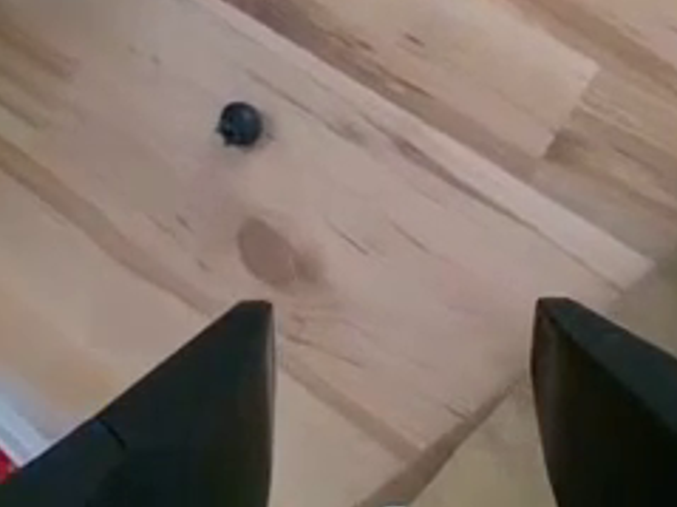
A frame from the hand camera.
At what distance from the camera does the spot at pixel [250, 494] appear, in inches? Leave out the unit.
3.5
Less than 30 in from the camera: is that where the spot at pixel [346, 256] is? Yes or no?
yes
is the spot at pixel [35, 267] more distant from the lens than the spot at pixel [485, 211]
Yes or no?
yes
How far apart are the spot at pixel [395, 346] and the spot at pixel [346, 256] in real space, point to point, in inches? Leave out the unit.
1.3
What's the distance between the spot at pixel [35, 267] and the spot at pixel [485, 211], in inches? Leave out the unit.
6.6
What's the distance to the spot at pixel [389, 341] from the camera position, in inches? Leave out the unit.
11.8
